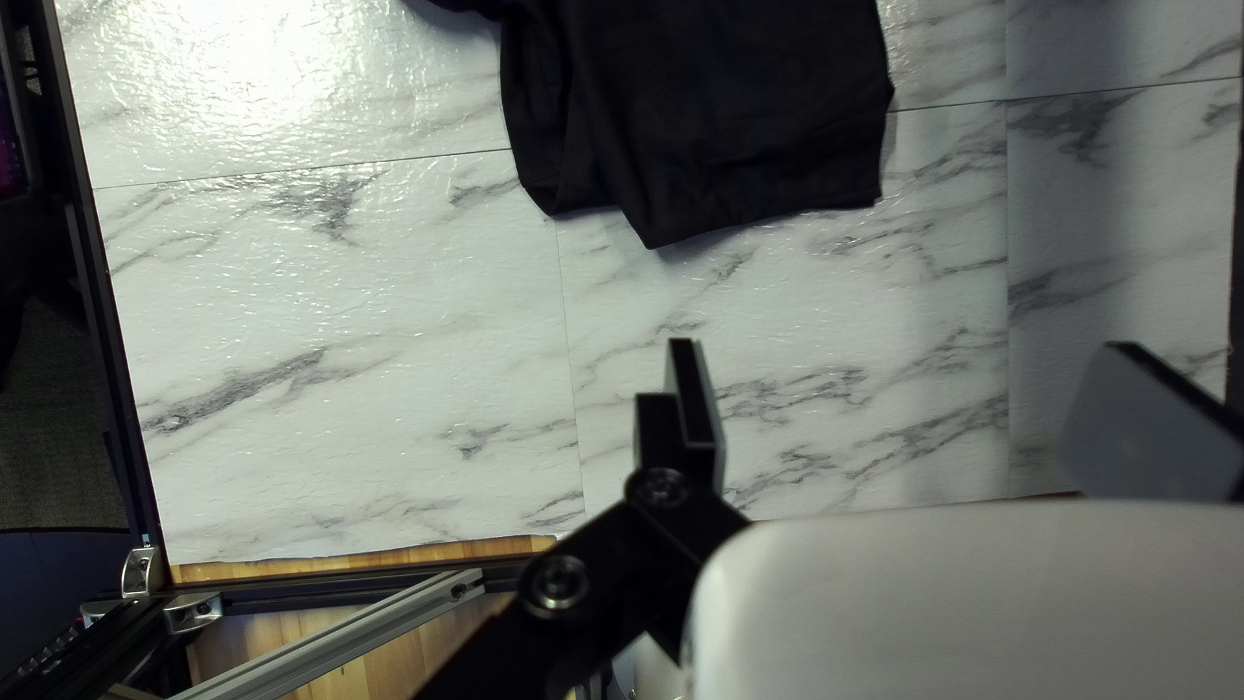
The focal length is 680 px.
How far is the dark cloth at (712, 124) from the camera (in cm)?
44.4
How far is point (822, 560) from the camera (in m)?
0.074
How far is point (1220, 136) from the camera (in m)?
0.456
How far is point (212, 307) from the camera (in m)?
0.469
